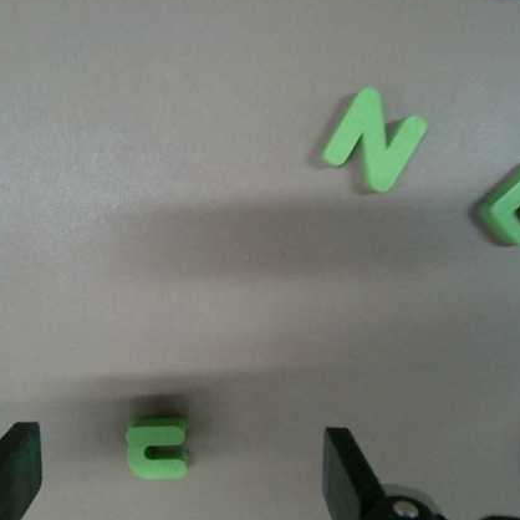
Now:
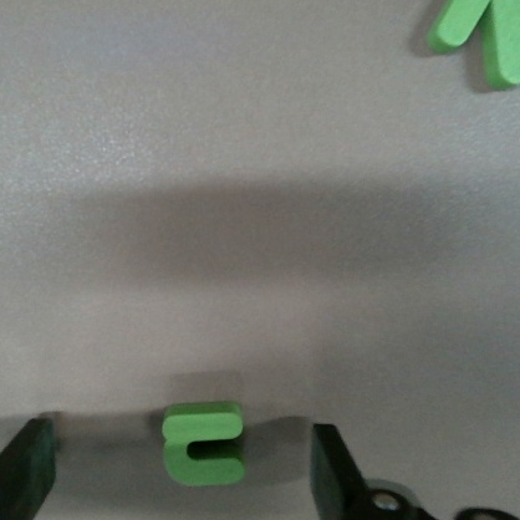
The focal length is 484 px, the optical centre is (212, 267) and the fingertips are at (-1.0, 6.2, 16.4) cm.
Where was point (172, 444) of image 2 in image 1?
[133, 447]
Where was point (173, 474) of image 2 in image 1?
[133, 469]
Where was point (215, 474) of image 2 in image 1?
[164, 470]
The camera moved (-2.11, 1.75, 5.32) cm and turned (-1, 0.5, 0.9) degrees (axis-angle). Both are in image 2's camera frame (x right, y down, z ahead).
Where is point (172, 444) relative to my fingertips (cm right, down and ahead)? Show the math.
Match in image 1: (133, 447)
Lens distortion: small
Without the rotation = (133, 447) rotated by (1, -0.5, -0.9) degrees = (132, 439)
Parallax in x = 132 - 172 = -40 px
Pixels from centre = 132 - 212 = -80 px
Depth = (focal length * move right - pixels from centre * move ahead) / parallax = (484 * (-2.11) - (-80) * 5.32) / (-40) = (-1021.24 - (-425.6)) / (-40) = -595.64 / (-40) = 14.9 cm
Right of the camera = (x - centre x) * depth / focal length = (172 - 212) * 14.9 / 484 = -1.2 cm
Down from the camera = (y - centre y) * depth / focal length = (444 - 267) * 14.9 / 484 = 5.4 cm
From the fingertips = (right, down, depth) - fingertips = (-1.2, 5.4, 14.9) - (-1.0, 6.2, 16.4) = (-0.2, -0.8, -1.5) cm
Would closing now pinch that exact spot? yes
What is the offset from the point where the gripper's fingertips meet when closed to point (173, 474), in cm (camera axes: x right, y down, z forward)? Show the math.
Match in image 1: (133, 469)
Lens distortion: small
Without the rotation = (133, 469) rotated by (1, -0.5, -0.9) degrees = (132, 461)
Parallax in x = 132 - 173 = -41 px
Pixels from centre = 132 - 212 = -80 px
Depth = (focal length * move right - pixels from centre * move ahead) / parallax = (484 * (-2.11) - (-80) * 5.32) / (-41) = (-1021.24 - (-425.6)) / (-41) = -595.64 / (-41) = 14.5 cm
Right of the camera = (x - centre x) * depth / focal length = (173 - 212) * 14.5 / 484 = -1.2 cm
Down from the camera = (y - centre y) * depth / focal length = (474 - 267) * 14.5 / 484 = 6.2 cm
From the fingertips = (right, down, depth) - fingertips = (-1.2, 6.2, 14.5) - (-1.0, 6.2, 16.4) = (-0.2, 0.0, -1.9) cm
Would closing now pinch that exact spot? yes
